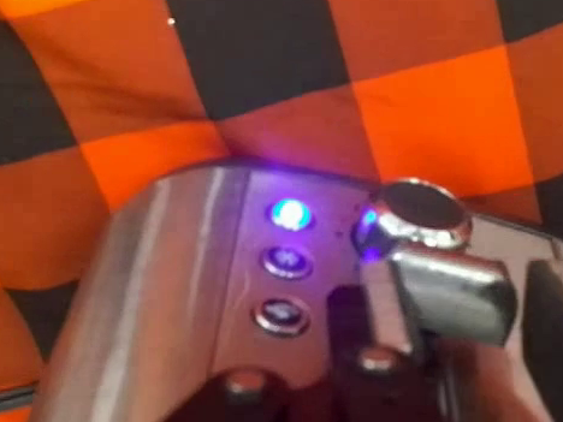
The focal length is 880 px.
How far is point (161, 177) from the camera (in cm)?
23.0
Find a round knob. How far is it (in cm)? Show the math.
Location: (416, 214)
Edges: (361, 218), (467, 212)
Span in pixels = sqrt((467 - 361)**2 + (218 - 212)**2) = 106 px
Actual span ~ 2.4 cm
Depth = focal length * actual span / span in pixels = 880 * 2.4 / 106 = 19.9 cm
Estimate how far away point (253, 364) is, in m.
0.169
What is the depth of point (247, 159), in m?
0.240
